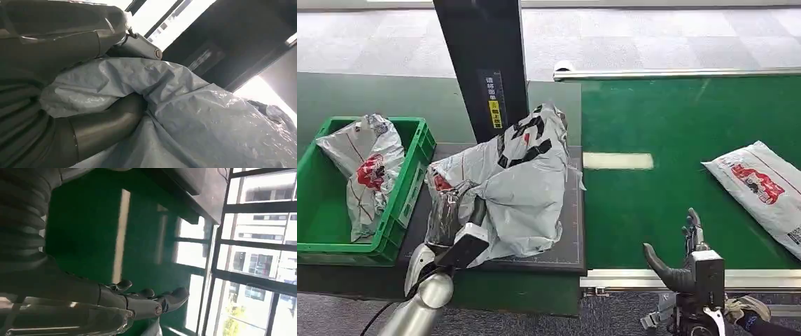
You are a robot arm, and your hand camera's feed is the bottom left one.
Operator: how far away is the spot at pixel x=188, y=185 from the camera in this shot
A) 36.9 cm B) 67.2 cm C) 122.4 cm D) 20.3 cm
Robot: A
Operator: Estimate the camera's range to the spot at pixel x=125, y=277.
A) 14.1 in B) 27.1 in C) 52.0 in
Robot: A
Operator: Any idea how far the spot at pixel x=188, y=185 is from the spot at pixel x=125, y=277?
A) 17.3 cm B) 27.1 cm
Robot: B
